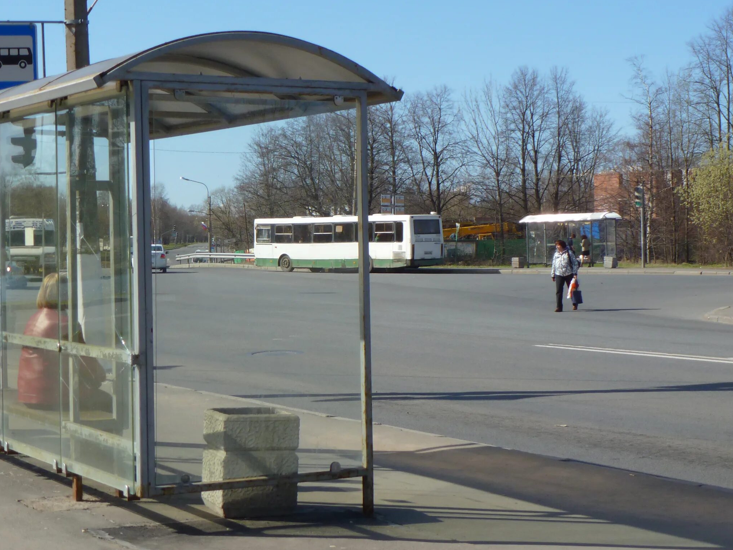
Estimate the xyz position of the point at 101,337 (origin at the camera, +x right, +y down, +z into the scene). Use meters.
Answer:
(-1.63, 0.38, 6.30)

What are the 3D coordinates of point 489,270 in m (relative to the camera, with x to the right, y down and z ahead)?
(6.39, -0.23, 54.71)

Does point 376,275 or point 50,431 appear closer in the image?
point 50,431

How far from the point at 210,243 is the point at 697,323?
13.6 metres

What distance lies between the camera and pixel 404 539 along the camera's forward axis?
589 centimetres

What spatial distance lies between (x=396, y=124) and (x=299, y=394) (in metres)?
69.3

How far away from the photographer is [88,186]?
6474 millimetres

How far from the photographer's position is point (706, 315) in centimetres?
2324

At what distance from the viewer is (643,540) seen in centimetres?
600

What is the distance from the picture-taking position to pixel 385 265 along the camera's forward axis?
179 feet

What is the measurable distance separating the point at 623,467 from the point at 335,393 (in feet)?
14.5

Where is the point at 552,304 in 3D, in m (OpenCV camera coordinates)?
(4.88, 0.75, 27.66)

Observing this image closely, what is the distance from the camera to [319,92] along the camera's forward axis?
6.53 m

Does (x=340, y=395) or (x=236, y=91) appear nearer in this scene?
(x=236, y=91)

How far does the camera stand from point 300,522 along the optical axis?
621cm

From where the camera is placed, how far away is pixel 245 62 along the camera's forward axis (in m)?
6.75

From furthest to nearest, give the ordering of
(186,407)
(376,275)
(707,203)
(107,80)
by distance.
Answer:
1. (707,203)
2. (376,275)
3. (186,407)
4. (107,80)

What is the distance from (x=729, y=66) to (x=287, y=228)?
3474 cm

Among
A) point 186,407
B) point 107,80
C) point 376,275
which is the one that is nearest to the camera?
point 107,80

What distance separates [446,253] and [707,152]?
16.2 metres

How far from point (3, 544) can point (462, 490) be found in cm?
305

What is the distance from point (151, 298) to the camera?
19.7 ft

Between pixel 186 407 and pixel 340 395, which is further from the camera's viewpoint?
pixel 340 395
